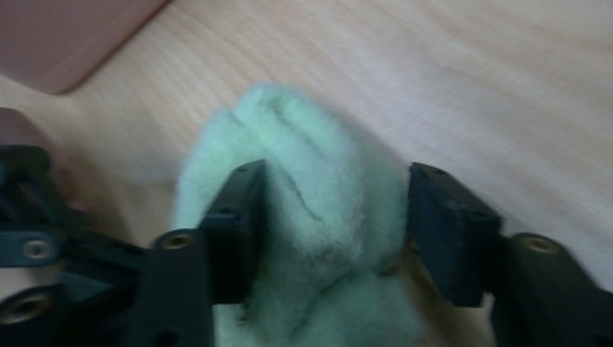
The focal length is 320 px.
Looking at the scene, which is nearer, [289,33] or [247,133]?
[247,133]

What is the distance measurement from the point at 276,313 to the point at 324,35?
0.128m

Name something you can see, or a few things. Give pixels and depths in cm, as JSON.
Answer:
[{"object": "green fluff", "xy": [318, 217], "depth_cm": 8.6}]

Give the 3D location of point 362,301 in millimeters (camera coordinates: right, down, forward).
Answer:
(14, 33, 81)

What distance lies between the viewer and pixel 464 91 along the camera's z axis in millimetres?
124

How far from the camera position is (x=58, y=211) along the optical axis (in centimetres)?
7.6

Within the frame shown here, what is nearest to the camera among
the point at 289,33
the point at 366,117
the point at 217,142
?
the point at 217,142

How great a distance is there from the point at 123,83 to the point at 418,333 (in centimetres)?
19.7

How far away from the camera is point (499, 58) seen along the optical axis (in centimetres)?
12.4

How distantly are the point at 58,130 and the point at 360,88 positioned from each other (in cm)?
18.1

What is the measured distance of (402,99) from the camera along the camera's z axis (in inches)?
5.14

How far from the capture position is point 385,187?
0.098 metres

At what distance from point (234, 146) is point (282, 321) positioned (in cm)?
5.4

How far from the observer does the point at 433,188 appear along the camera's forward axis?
0.080m

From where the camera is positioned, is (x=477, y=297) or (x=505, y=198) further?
(x=505, y=198)

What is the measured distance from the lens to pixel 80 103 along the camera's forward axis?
0.625 ft

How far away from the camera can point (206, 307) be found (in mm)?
51

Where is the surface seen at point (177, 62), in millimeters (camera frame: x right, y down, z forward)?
(-73, -63, 177)
